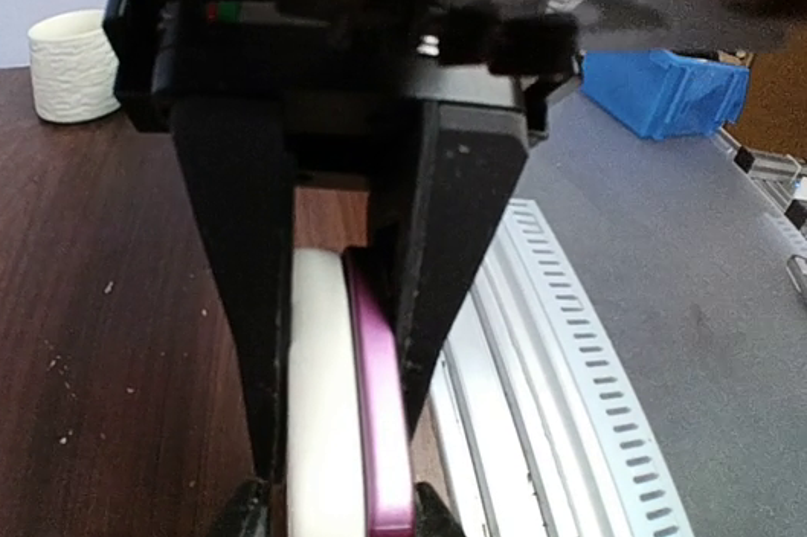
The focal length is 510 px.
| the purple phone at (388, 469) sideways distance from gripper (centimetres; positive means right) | 0.8 |
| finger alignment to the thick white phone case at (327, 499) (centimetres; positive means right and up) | (-0.2, 1.8) |
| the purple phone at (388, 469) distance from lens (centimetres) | 7.8 |
